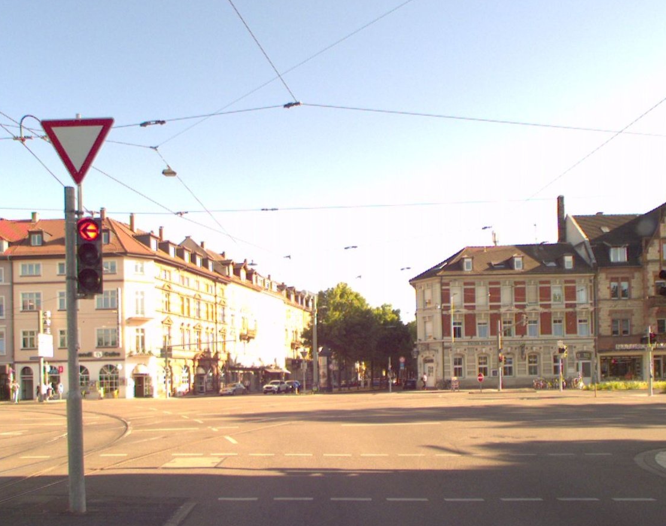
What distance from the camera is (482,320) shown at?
5848 cm

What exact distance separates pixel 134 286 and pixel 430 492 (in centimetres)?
5515

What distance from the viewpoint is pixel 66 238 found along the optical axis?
20.7 feet

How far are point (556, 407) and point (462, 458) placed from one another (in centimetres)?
1415

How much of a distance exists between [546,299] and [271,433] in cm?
5042

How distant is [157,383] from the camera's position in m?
57.4

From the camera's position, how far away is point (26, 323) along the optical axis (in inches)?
2223

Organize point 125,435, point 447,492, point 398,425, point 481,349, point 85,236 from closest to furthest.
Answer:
point 85,236 → point 447,492 → point 125,435 → point 398,425 → point 481,349

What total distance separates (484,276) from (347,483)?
53.5m

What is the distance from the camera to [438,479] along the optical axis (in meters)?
7.86

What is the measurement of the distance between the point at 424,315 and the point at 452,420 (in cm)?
4266

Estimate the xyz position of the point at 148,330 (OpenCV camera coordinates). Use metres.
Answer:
(-18.90, 6.72, 57.95)

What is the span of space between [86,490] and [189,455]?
4200mm

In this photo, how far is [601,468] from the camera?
892 centimetres

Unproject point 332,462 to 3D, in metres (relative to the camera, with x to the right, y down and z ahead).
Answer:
(-0.02, 3.29, 9.30)

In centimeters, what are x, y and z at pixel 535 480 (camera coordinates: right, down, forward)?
(285, 302, 795)

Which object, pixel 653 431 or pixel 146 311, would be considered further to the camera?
pixel 146 311

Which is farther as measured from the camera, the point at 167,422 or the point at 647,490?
the point at 167,422

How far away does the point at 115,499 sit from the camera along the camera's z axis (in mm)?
6391

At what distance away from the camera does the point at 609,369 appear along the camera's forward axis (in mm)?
58529

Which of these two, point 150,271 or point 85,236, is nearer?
point 85,236

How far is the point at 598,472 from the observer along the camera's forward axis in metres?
8.64

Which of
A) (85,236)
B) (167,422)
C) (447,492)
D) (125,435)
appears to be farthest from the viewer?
(167,422)
